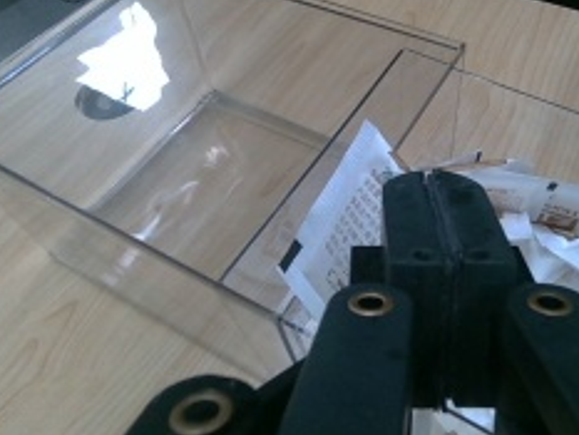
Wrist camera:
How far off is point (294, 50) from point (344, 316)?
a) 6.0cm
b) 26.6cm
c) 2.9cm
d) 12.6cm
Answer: b)
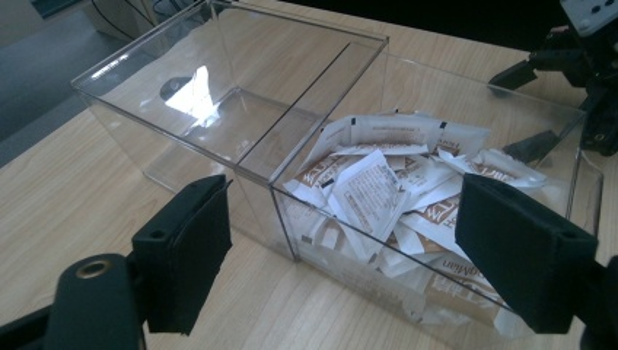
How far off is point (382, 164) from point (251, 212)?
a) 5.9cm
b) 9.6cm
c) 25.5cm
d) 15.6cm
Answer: b)
